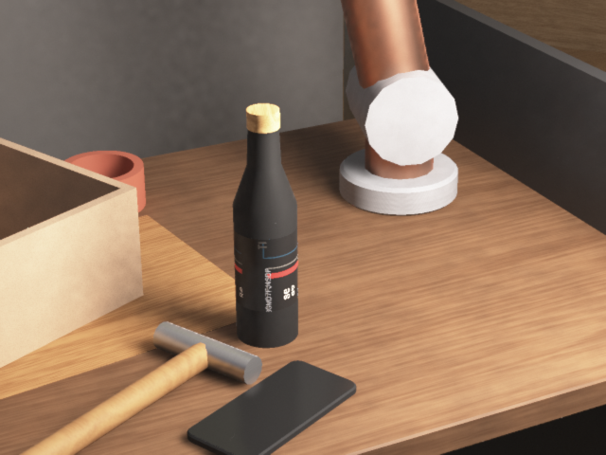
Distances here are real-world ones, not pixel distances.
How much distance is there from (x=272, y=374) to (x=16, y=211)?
0.397 metres

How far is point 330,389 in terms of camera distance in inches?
49.07

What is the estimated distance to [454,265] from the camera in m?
1.481

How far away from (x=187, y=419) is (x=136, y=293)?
23.3cm

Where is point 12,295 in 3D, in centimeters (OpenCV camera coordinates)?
(-26.8, 6.2, 128.5)

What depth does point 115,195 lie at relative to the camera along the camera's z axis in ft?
4.452

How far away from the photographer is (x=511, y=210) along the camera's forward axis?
1605 millimetres

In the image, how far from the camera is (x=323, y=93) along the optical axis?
2.097 metres

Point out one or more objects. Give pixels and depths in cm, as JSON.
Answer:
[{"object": "bottle", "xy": [265, 239], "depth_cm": 127.9}, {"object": "hammer", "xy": [152, 387], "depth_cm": 122.6}]

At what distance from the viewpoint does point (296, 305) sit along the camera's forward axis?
133.3 cm

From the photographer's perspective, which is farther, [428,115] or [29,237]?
[428,115]

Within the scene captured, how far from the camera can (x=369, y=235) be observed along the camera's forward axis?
154.9cm

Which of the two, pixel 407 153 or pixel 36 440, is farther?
pixel 407 153

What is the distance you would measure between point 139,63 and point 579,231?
0.702 m

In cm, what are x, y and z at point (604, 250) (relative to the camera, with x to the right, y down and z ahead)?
(32.7, 2.5, 151.1)

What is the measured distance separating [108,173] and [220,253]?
0.221 m

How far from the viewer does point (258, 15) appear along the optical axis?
199.8 cm

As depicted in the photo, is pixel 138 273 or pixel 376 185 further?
pixel 376 185
